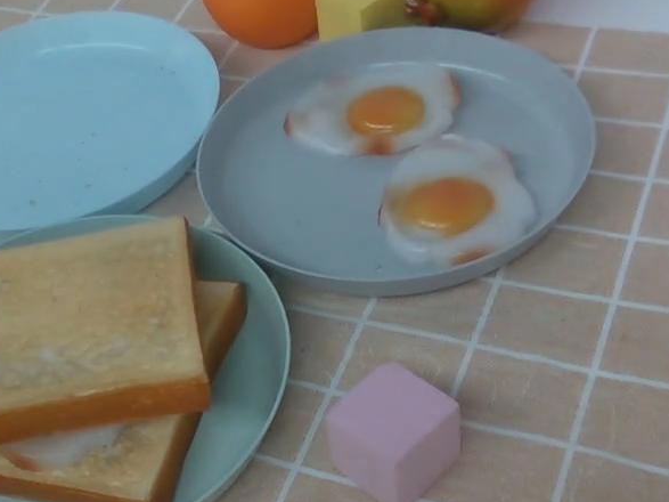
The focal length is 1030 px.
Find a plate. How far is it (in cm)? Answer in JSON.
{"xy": [291, 197], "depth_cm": 50.5}
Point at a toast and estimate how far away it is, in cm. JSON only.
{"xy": [58, 340], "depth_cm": 40.9}
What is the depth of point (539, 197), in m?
0.471
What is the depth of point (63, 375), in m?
0.393
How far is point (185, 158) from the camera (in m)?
0.516
